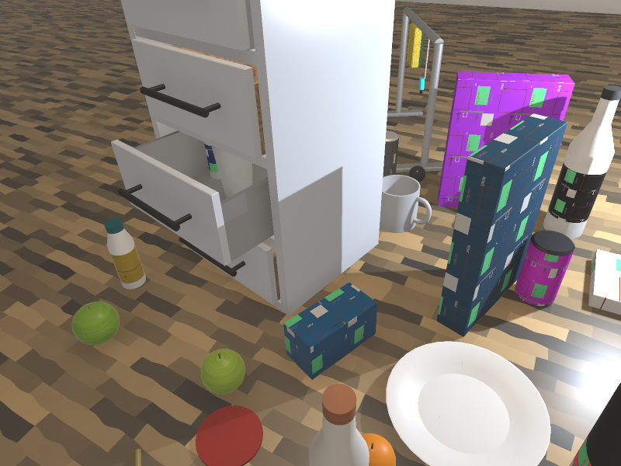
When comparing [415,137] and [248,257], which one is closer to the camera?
[248,257]

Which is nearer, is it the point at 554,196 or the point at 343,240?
the point at 343,240

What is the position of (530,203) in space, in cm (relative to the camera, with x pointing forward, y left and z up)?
(69.1, -33.9, 4.5)

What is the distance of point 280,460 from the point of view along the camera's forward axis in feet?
1.904

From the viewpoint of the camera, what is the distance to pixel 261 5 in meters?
0.495

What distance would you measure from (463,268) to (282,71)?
381 millimetres

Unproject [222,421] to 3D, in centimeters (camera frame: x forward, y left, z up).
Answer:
(62.3, 12.2, -26.1)

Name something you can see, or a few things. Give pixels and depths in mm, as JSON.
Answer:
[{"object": "bottle", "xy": [124, 255], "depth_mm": 808}, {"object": "plate", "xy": [466, 408], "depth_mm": 626}, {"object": "box", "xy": [497, 218], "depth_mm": 605}, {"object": "ball", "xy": [418, 173], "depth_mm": 1108}]

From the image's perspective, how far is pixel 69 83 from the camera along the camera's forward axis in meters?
1.906

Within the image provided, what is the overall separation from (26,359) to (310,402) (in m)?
0.468

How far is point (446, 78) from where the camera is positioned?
70.53 inches

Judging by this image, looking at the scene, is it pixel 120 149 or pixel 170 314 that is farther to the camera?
pixel 170 314

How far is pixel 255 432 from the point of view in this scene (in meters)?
0.608

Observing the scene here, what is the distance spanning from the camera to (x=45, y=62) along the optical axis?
219.2 centimetres

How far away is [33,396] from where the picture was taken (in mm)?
670

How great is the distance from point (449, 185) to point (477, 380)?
481 mm

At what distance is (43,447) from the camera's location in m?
0.605

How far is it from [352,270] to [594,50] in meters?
1.892
